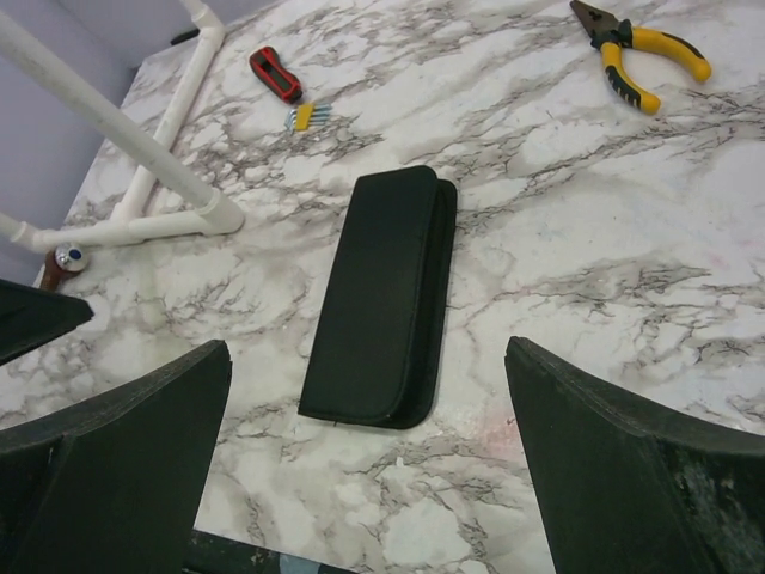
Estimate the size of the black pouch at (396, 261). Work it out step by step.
Actual span: about 21.4 cm
Endpoints: (361, 424), (418, 166)
Apparent span = sqrt((418 - 361)^2 + (424 - 166)^2) = 264 px
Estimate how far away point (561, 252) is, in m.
0.340
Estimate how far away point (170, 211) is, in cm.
59.2
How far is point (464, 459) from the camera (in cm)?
30.9
